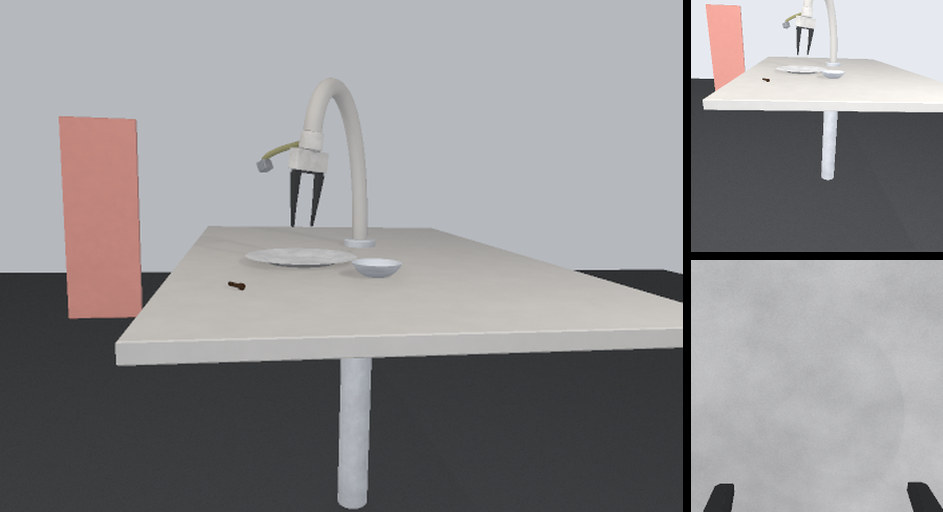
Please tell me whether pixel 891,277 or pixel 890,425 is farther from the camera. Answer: The more distant is pixel 890,425.
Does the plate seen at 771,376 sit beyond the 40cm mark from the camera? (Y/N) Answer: N.
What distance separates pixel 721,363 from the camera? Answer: Roughly 21.9cm from the viewpoint.
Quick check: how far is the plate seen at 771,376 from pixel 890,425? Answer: They're about 7.0cm apart.
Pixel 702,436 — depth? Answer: Pixel 702,436 sits about 23.9cm away.
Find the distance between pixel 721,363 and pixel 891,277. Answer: They're about 9.4cm apart.
